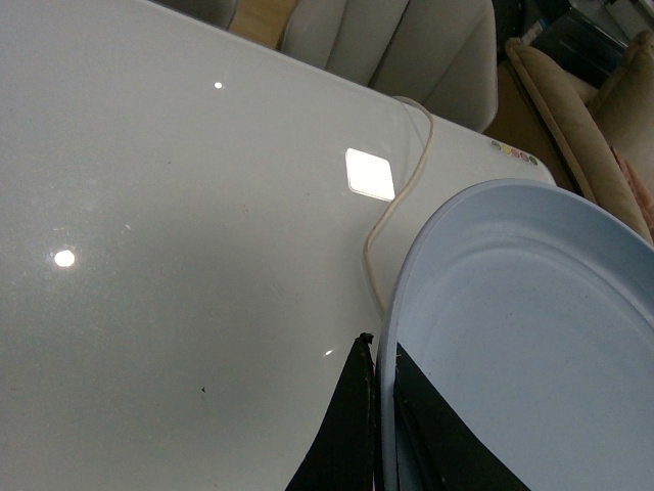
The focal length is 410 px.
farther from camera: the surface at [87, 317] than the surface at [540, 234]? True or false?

true

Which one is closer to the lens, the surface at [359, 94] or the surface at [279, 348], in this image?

the surface at [279, 348]

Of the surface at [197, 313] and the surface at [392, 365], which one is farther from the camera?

the surface at [197, 313]

